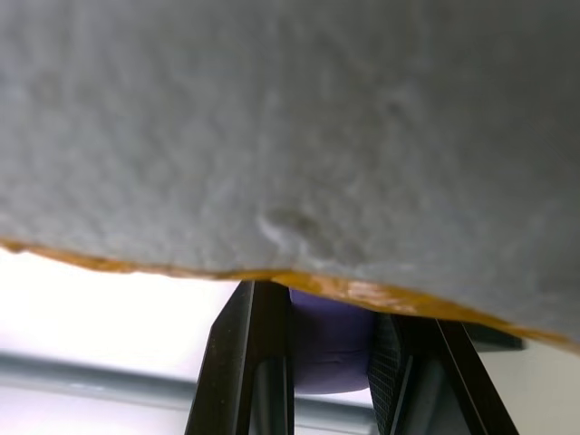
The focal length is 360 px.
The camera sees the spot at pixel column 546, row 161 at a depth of 4.3 cm.
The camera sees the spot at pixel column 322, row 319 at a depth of 7.3 cm.
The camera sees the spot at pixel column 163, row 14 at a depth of 4.0 cm.
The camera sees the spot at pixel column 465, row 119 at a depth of 4.2 cm.
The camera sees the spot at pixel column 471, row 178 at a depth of 4.4 cm.
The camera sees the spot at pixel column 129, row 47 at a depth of 4.1 cm.
